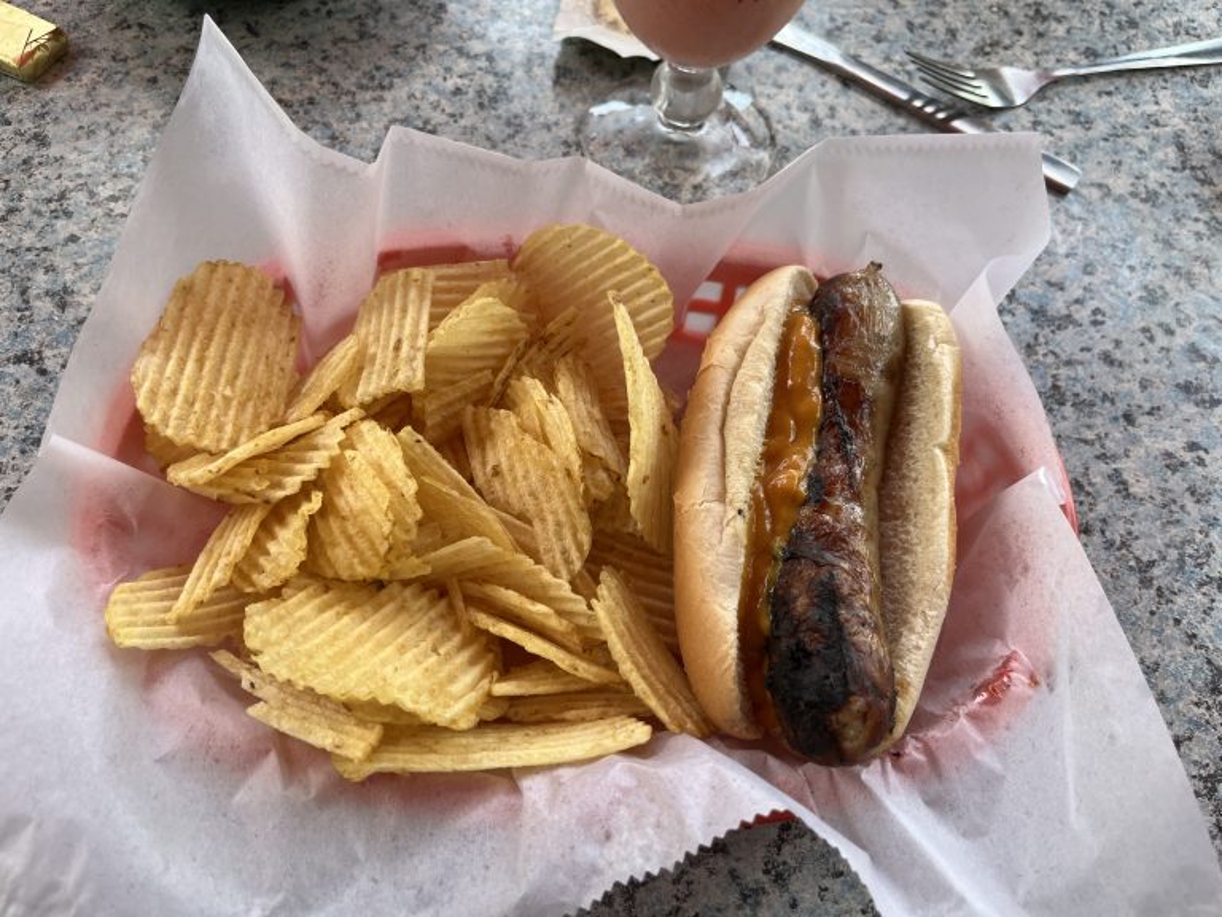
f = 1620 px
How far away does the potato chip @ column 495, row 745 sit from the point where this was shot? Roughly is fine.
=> About 17 inches.
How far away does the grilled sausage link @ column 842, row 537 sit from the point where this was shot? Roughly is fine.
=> About 17 inches.
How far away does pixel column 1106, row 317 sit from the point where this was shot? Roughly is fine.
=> About 23 inches.
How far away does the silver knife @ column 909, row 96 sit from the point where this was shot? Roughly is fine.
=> About 25 inches.
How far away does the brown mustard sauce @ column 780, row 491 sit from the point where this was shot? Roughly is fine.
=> About 18 inches.
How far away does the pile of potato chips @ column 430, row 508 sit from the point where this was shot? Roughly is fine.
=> About 18 inches.
